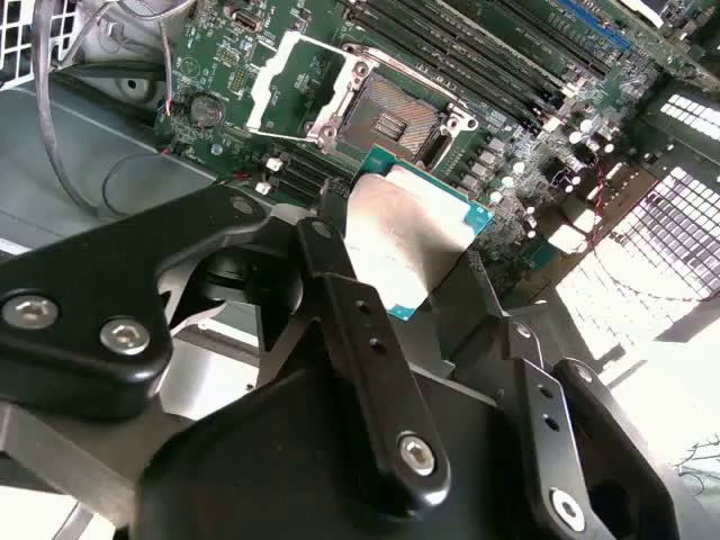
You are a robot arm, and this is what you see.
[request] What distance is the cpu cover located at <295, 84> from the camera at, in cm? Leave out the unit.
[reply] 29
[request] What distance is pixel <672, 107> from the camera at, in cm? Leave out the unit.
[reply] 28
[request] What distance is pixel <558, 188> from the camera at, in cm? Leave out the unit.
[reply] 32
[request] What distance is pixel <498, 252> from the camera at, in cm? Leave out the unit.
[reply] 36
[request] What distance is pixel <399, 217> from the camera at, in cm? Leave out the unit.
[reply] 15
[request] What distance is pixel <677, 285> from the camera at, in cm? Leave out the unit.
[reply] 25
